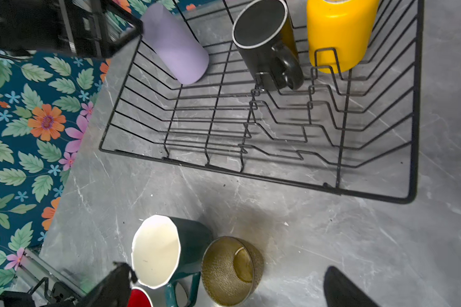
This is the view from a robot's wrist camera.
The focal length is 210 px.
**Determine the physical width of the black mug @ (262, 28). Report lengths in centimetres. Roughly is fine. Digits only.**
8

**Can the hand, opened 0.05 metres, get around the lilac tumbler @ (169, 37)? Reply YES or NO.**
NO.

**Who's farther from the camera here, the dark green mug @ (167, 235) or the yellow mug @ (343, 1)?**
dark green mug

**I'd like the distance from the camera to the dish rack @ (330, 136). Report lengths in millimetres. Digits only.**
317

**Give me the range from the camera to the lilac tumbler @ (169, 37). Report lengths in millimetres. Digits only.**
372

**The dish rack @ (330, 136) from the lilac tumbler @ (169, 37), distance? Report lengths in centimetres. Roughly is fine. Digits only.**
32

